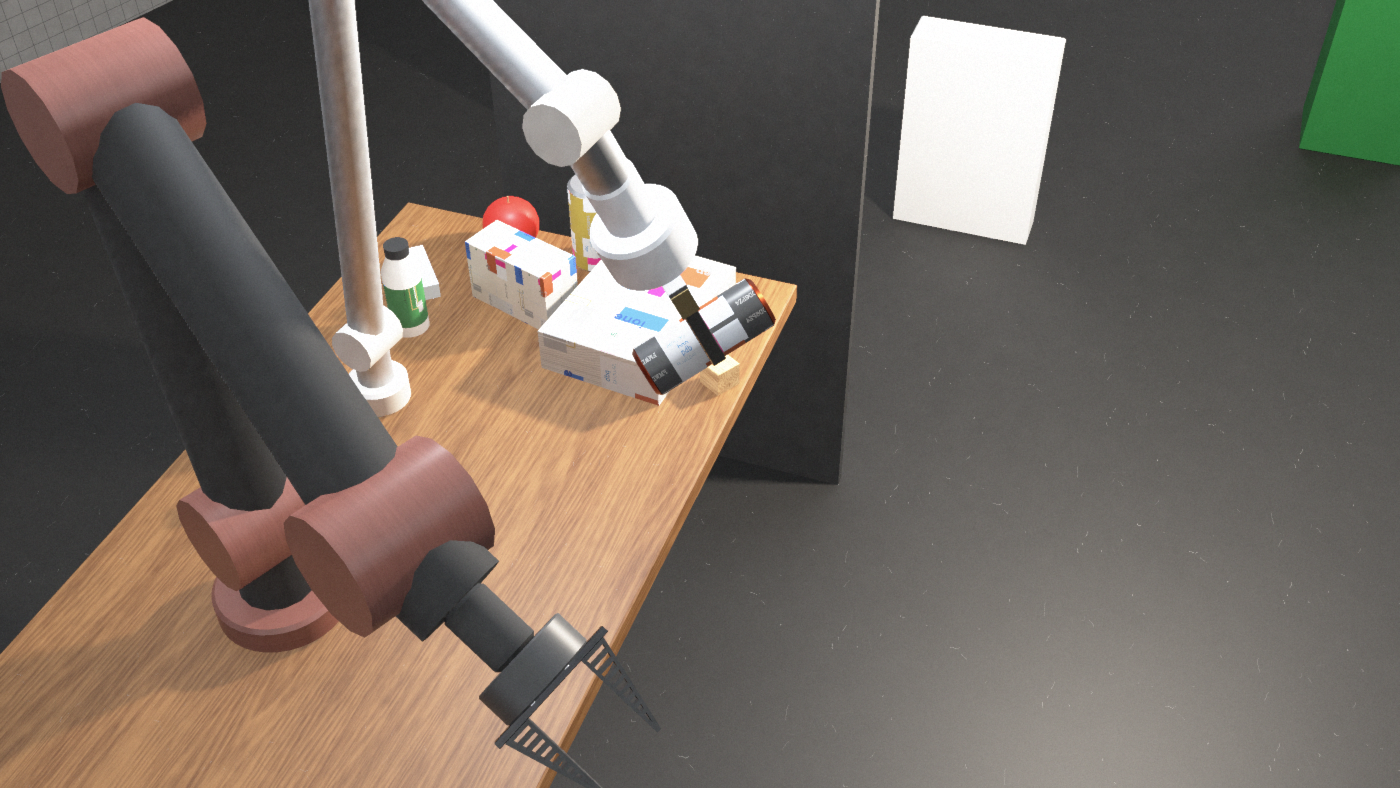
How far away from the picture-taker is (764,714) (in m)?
2.130

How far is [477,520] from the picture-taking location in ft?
3.356

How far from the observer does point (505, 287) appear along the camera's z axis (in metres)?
1.783

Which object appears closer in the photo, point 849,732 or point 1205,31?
point 849,732

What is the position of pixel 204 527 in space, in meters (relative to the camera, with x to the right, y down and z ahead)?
(-0.458, 0.123, 1.325)

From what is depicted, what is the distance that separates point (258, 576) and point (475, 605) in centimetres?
43.6

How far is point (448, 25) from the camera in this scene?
116.8 cm

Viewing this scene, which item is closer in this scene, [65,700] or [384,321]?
[65,700]

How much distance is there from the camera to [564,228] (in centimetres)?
232.3

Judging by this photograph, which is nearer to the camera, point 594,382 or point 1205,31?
point 594,382

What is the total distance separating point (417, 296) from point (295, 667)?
521 mm

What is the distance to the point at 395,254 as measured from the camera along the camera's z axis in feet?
5.599

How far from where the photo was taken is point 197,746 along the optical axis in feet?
4.392

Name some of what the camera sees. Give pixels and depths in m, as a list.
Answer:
- cube (721, 376): 1.679 m
- box (519, 273): 1.748 m

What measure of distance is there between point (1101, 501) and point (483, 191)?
150.6 cm

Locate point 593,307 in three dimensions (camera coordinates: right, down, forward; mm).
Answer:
(-128, -104, 1728)

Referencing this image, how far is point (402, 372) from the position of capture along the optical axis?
5.508ft

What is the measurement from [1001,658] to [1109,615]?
20.1cm
